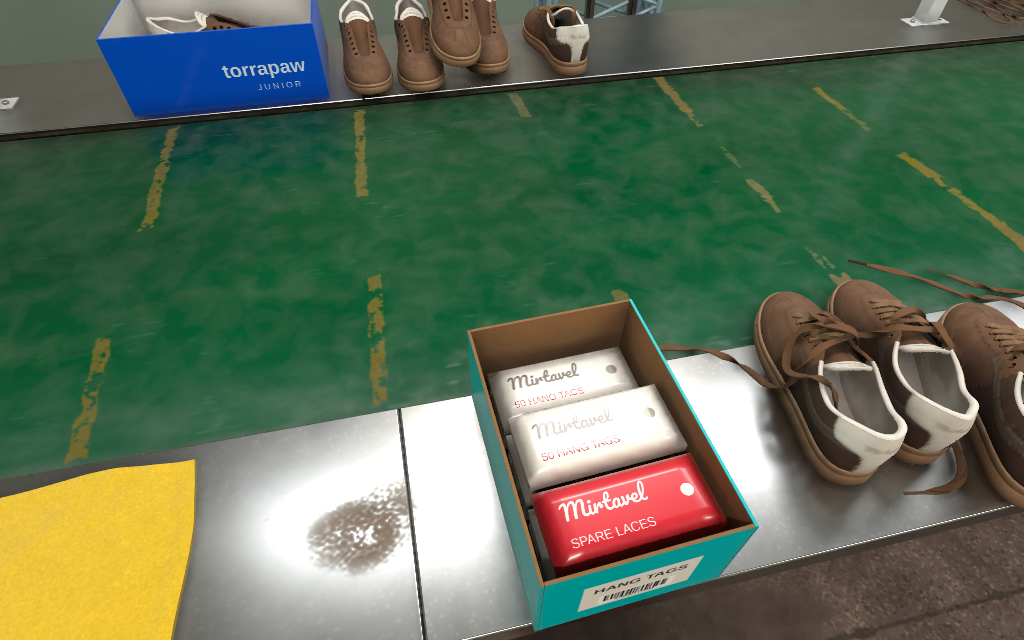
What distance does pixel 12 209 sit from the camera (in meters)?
0.844

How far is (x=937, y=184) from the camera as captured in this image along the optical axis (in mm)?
908

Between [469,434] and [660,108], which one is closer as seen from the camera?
[469,434]

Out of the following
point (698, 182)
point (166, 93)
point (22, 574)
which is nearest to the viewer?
point (22, 574)

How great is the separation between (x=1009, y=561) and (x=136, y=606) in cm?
162.2

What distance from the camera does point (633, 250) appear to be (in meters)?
0.797

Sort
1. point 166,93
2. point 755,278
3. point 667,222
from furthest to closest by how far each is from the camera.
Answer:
point 166,93, point 667,222, point 755,278

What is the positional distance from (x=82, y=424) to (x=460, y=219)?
0.508m

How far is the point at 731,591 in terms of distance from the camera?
1215 millimetres

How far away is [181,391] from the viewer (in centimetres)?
63.4

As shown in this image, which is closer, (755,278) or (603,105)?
(755,278)

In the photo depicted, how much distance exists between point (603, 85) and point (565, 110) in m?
0.125

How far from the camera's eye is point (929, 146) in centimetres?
98.1

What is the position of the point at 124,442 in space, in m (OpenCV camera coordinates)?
(-0.395, 0.125, 0.591)

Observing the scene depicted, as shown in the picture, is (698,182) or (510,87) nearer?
(698,182)

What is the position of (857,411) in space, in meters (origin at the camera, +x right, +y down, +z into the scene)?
(0.349, 0.092, 0.587)

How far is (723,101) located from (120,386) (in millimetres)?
1049

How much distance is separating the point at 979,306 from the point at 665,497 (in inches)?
19.09

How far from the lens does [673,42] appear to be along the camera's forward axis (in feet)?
4.040

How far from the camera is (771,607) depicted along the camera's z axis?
1.195 metres

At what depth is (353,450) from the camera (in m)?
0.579

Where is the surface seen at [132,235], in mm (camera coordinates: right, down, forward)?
(-528, -117, 808)

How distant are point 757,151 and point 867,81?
384 millimetres
